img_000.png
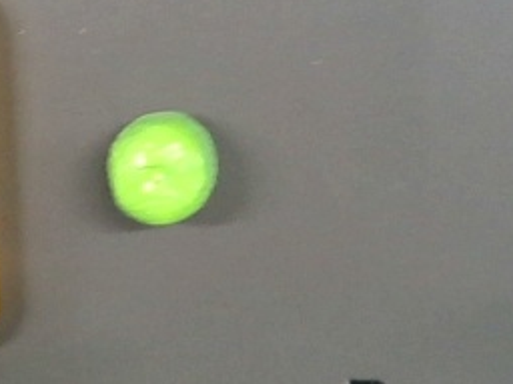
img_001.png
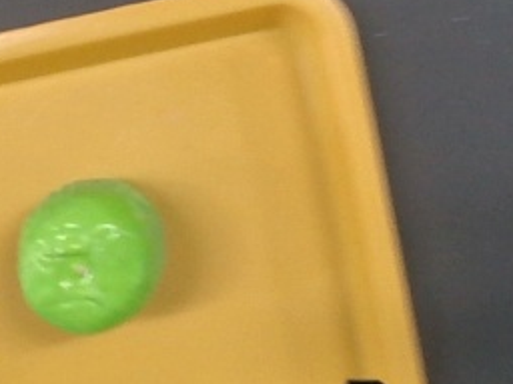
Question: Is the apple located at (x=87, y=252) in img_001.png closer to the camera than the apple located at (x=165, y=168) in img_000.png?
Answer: yes

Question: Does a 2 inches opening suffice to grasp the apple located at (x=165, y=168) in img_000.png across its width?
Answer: no

